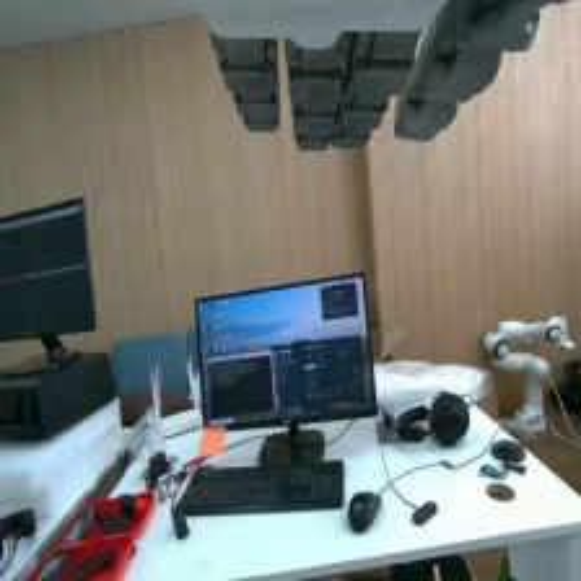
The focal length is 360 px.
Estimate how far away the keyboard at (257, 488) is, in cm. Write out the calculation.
Physical span: about 43.5 cm
Edge pixels: (184, 493), (342, 484)
Span in the image = sqrt((342 - 184)^2 + (493 - 484)^2) = 158 px
Distance from the camera = focal length * physical span / span in the image = 360 * 43.5 / 158 = 99.1 cm
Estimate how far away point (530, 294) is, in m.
2.66
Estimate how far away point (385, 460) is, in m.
1.00
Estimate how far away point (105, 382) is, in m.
1.31
